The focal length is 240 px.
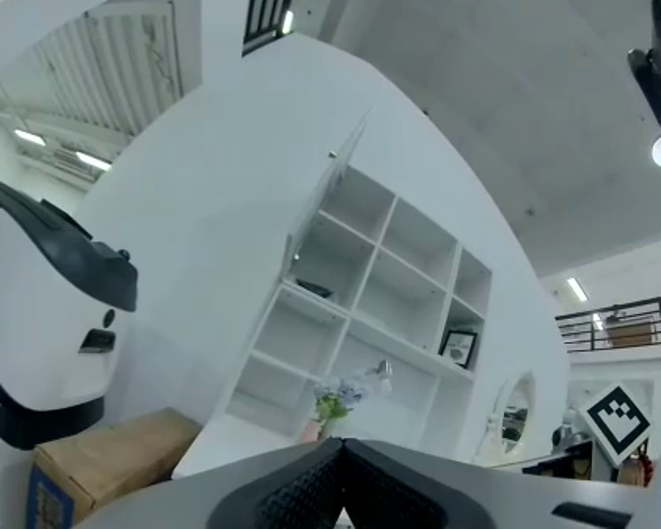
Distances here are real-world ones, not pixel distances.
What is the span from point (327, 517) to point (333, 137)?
1458 mm

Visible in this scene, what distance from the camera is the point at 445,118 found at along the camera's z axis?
3.266m

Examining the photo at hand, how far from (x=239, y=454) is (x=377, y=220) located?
970 millimetres

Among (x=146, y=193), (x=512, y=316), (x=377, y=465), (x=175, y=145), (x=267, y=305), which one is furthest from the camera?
(x=512, y=316)

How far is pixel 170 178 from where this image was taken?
3.146ft

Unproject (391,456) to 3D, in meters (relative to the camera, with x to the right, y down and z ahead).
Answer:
(0.025, 0.075, 0.072)

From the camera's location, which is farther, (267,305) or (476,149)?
(476,149)

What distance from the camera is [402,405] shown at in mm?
885

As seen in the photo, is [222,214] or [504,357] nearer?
[222,214]

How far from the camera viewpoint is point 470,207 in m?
1.444

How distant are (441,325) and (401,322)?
200 mm

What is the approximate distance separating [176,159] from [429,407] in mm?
1646

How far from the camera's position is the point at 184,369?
712mm

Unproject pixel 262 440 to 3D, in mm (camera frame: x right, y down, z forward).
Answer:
(-200, 486, 538)

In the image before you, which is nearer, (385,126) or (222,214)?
(222,214)

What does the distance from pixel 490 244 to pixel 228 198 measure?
5.014ft

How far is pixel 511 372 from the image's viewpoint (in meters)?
1.138

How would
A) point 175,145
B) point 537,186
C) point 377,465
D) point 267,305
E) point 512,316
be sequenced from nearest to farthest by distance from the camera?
point 377,465 < point 267,305 < point 175,145 < point 512,316 < point 537,186

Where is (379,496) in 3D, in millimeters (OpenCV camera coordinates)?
(18, 84, 59)

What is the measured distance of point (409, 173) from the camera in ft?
4.398

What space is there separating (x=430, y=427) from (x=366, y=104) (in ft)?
6.243

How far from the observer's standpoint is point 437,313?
2.904ft

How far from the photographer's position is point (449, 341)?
94.3 centimetres
